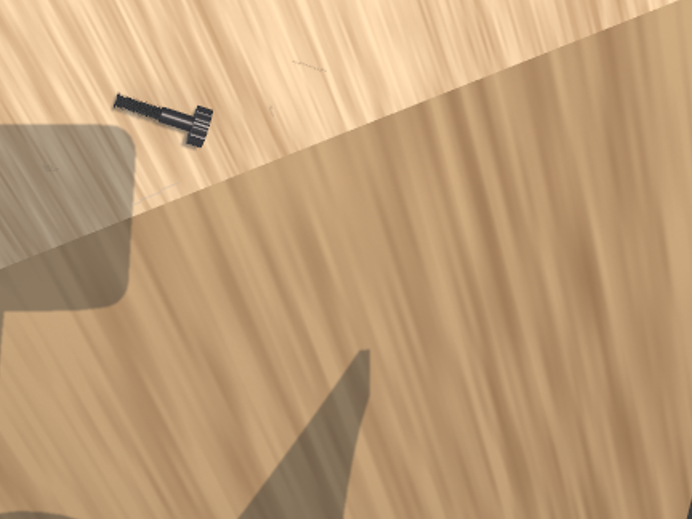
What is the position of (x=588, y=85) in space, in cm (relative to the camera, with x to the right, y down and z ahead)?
(6.0, -4.3, 21.3)

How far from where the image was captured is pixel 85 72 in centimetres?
19.5

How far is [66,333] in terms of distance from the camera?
232 millimetres

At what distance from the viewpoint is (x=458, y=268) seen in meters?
0.236

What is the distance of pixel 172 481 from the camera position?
0.264 metres

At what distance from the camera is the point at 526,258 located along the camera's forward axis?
23.7 cm

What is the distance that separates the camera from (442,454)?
27.1 cm

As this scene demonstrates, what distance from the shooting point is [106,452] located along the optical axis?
0.255m

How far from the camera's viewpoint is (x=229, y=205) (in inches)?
8.58

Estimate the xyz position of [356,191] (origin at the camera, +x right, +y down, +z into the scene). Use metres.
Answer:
(0.003, -0.018, 0.220)
